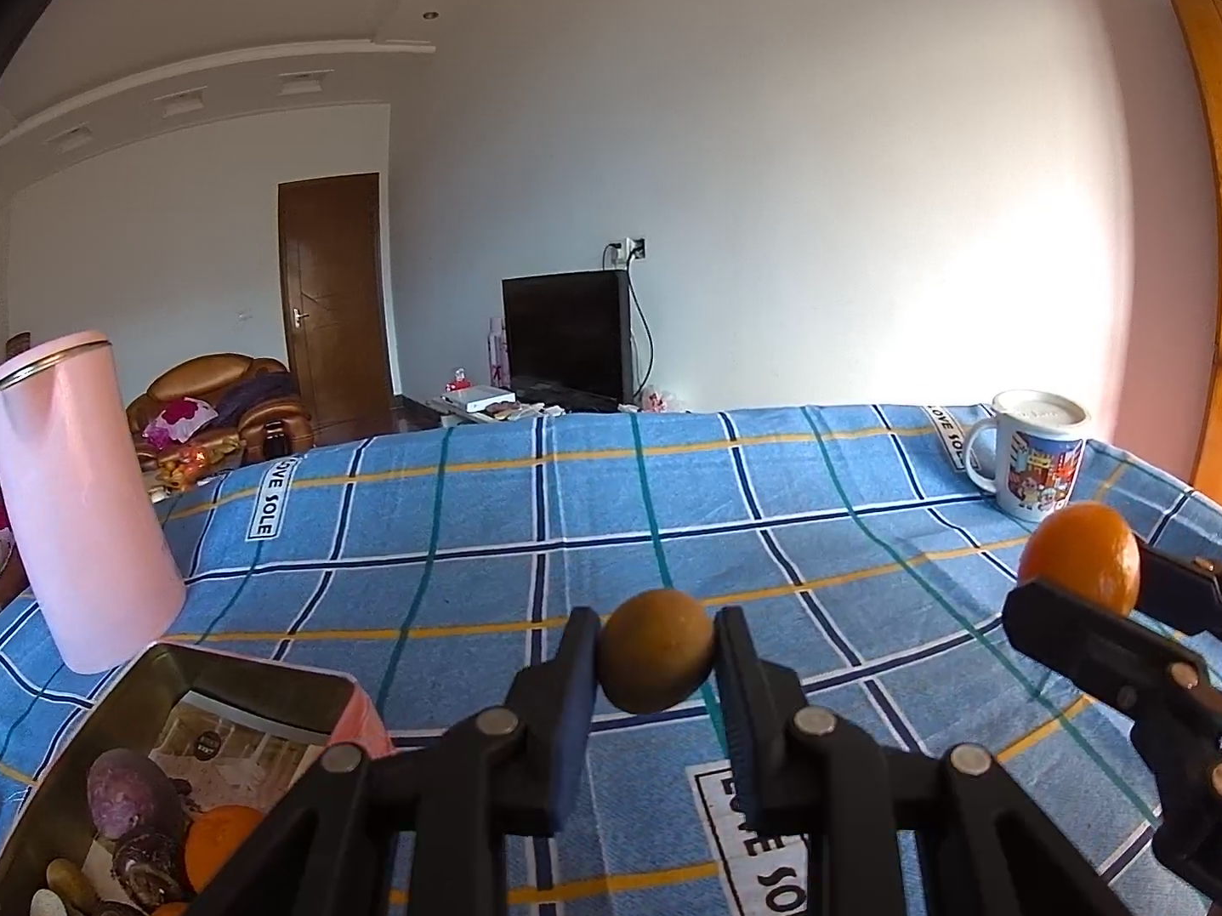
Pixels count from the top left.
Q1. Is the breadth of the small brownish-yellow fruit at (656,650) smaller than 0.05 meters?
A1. Yes

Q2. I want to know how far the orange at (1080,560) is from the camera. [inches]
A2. About 3.5 inches.

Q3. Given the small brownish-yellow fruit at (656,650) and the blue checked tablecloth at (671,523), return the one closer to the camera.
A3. The small brownish-yellow fruit, by the look of it.

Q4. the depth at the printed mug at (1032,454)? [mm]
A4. It's roughly 344 millimeters from the lens.

